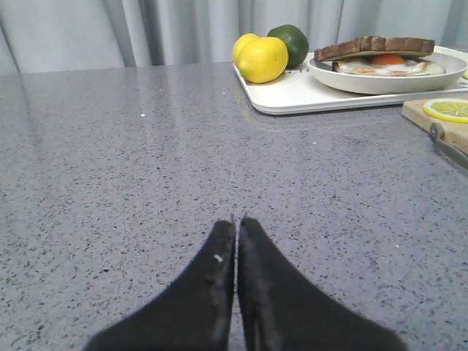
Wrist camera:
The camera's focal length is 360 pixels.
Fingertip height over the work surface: 66 millimetres
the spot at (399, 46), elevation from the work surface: 52 millimetres
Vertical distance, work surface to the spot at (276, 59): 35 millimetres
